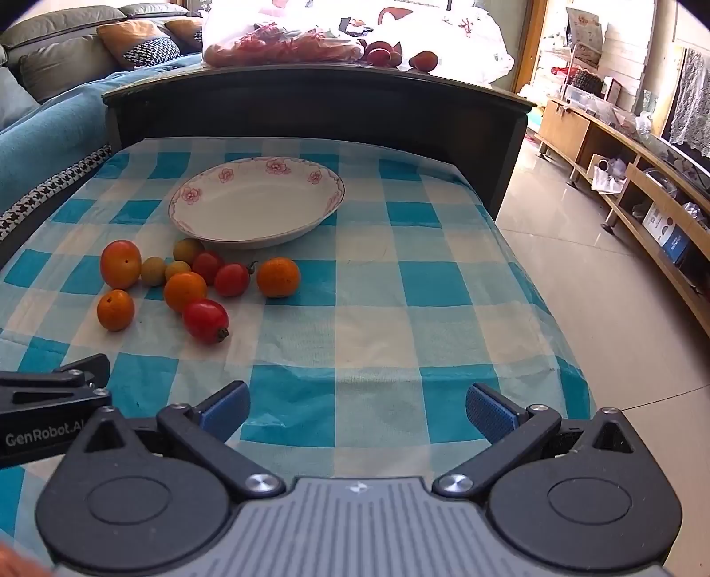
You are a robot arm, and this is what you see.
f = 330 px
For this image, determine the depth of point (401, 266). (Unit: meters) 0.295 m
Is it the case that point (564, 319) is closer to the camera than point (161, 249)? True or false? false
what is distance between point (198, 292) and point (161, 249)
(Unit: meters) 0.109 m
If I'm looking through this camera, how far away is point (439, 421) in meters? 0.193 m
In this picture, how far from the camera is point (299, 30) in meters? 0.330 m
depth of point (198, 292)
(Unit: meters) 0.228 m
Is point (626, 240) less than 0.74 m away from where the picture was taken? True or false? false
